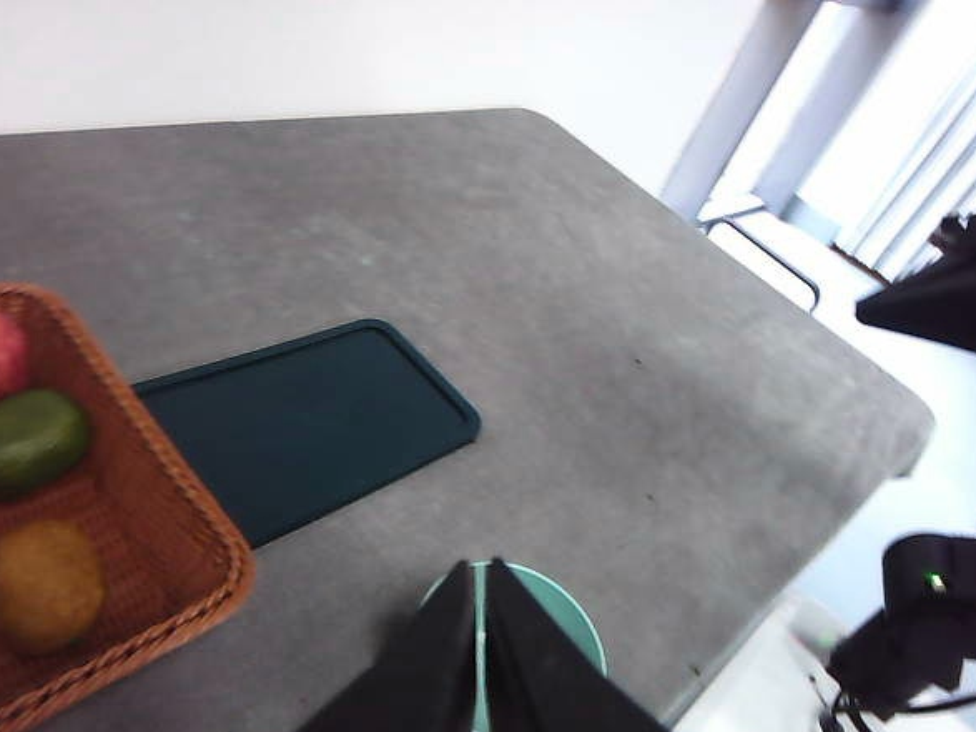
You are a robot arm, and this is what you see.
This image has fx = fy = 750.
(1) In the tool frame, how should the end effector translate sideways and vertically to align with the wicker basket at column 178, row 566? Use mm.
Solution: Left 178 mm, then down 176 mm.
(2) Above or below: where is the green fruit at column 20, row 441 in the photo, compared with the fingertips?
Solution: Above.
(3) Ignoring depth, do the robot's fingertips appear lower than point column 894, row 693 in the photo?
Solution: No.
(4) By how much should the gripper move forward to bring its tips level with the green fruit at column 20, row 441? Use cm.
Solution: Approximately 29.5 cm.
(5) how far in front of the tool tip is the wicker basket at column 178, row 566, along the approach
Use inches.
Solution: Approximately 10.9 in.
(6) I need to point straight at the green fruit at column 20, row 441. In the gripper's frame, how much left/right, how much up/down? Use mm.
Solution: Left 266 mm, then down 104 mm.
